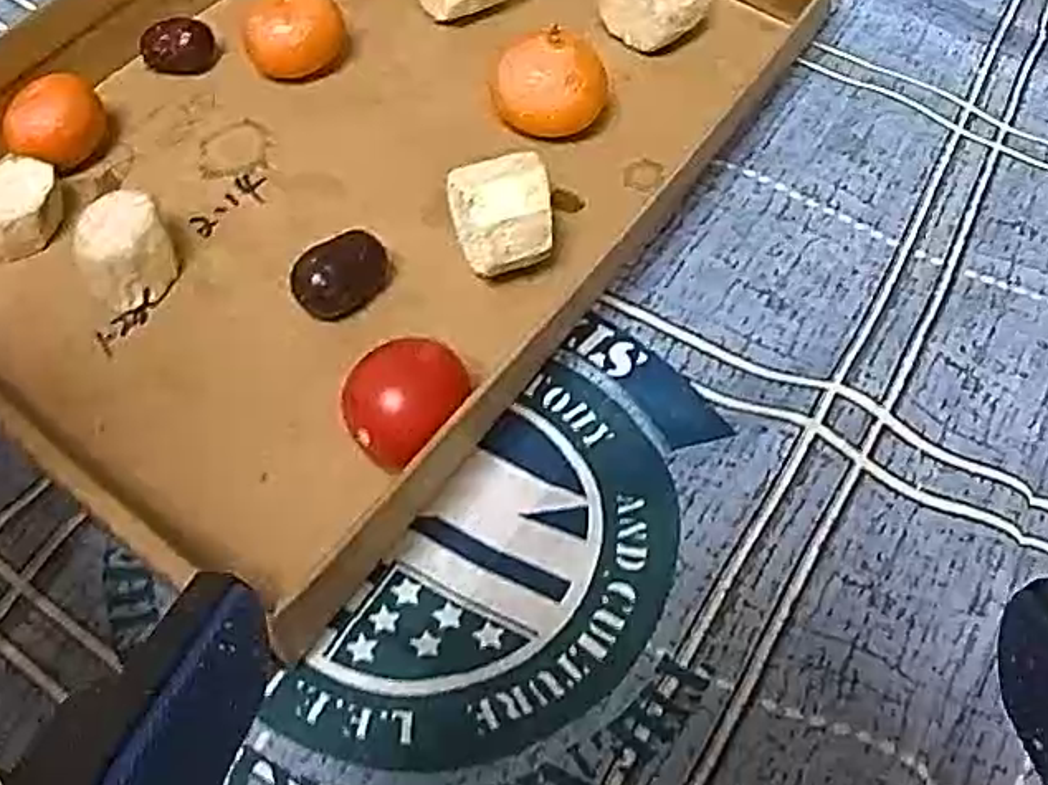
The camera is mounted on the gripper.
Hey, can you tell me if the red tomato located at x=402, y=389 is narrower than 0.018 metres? no
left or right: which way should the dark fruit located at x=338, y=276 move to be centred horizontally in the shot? right
